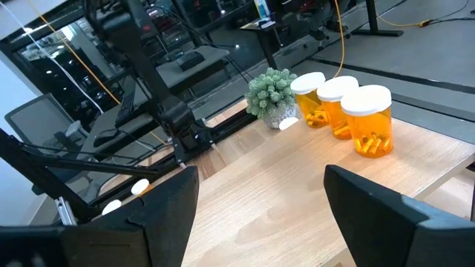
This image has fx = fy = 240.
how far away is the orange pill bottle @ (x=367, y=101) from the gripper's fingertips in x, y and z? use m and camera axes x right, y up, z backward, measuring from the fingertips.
[0.110, 0.050, -0.124]
